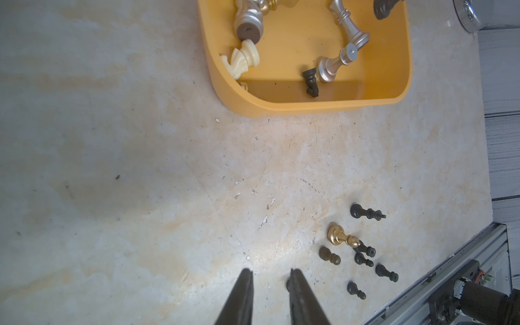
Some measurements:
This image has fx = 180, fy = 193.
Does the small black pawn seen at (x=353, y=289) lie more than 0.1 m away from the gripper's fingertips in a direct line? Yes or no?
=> yes
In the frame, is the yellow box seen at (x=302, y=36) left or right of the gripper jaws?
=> right
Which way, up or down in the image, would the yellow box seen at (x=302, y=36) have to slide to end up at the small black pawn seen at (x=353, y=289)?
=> down
